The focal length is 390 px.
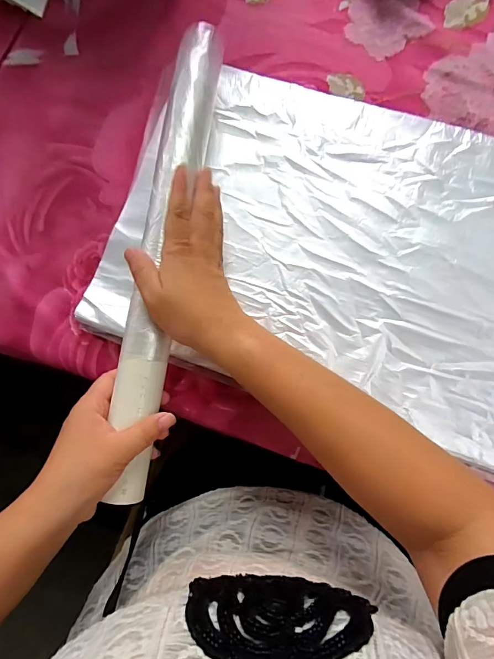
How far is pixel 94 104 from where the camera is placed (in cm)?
40.5

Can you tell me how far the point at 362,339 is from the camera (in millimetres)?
352

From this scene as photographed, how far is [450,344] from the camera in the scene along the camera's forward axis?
0.35 m

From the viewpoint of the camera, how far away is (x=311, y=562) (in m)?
0.32

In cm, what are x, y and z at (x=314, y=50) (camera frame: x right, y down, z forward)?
(7.0, -28.8, 40.1)

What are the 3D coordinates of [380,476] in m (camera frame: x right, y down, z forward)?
(0.084, 0.092, 0.244)

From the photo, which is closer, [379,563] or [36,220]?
[379,563]

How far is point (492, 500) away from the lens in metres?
0.23

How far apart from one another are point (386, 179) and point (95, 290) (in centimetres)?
29.7

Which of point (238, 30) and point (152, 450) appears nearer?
point (152, 450)

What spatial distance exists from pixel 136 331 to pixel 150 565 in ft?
0.73

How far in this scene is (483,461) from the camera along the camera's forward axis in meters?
0.33

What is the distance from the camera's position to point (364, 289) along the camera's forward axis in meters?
0.36

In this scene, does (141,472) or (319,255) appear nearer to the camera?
(141,472)

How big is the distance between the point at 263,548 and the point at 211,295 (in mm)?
221

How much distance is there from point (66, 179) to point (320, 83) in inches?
10.81

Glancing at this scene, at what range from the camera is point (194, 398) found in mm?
365

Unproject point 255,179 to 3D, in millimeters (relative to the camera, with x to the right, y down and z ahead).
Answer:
(8, -146, 380)

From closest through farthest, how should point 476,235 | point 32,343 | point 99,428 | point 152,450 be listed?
point 99,428 < point 152,450 < point 476,235 < point 32,343

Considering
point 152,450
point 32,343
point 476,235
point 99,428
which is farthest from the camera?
point 32,343

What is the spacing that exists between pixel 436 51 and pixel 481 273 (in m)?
0.23

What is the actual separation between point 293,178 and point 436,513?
30.0 cm

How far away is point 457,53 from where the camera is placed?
0.38m
